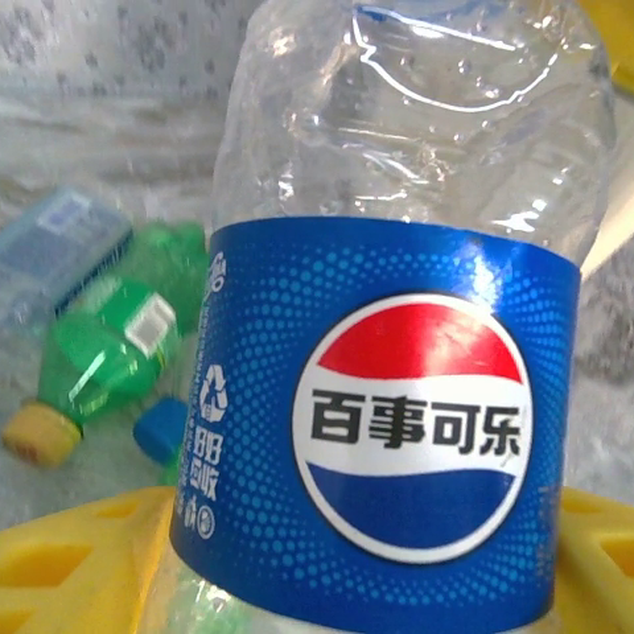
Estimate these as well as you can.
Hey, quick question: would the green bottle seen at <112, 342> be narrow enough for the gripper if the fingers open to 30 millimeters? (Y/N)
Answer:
N
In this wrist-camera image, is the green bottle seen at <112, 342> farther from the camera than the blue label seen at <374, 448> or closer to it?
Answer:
farther
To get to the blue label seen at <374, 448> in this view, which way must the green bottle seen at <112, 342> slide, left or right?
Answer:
right
